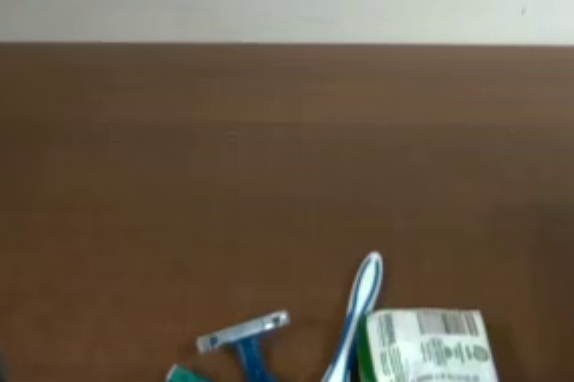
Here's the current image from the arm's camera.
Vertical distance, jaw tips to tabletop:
6.8 inches.
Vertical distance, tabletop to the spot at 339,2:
1.6 inches.
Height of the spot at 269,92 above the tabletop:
0.0 inches.
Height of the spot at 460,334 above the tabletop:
1.3 inches.
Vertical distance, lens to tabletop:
9.8 inches.
